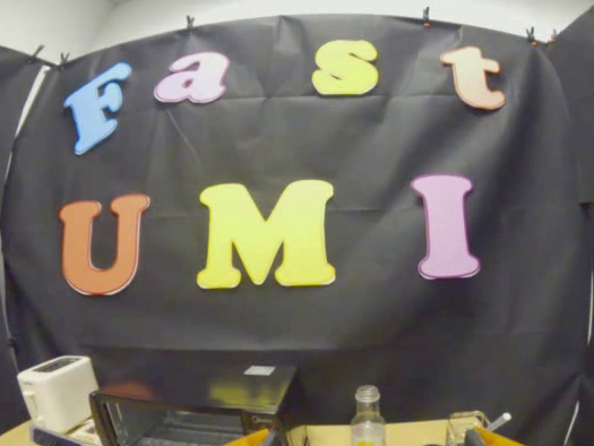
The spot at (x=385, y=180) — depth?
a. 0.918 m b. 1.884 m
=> a.
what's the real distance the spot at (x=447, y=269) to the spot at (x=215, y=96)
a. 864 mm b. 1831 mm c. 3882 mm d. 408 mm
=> a.
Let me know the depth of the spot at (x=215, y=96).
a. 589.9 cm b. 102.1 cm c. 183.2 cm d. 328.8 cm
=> b.
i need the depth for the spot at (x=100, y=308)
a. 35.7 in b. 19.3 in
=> a.
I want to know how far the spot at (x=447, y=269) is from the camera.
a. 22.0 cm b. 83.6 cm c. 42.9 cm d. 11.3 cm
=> b.
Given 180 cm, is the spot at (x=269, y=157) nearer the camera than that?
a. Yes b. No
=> a.
